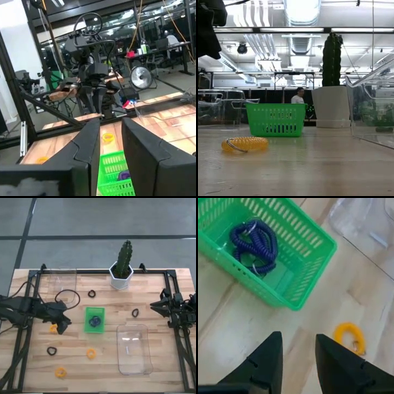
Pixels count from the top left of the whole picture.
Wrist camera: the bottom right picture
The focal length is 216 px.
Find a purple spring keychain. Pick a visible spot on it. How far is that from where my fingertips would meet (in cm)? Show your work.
Where the fingertips would meet: pixel (302, 342), depth: about 11.0 cm
Purple spring keychain: pixel (253, 242), depth: about 27.7 cm
Ahead = object depth - fingertip depth = 27.7 - 11.0 = 16.7 cm
Right of the fingertips: about -4.7 cm
Down from the fingertips: about -9.9 cm
Distance = sqrt(ahead^2 + right^2 + down^2) = sqrt(16.7^2 + (-4.7)^2 + (-9.9)^2) = 20.0 cm
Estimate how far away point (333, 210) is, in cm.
39.7
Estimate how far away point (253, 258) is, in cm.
29.4
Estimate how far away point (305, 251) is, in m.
0.306
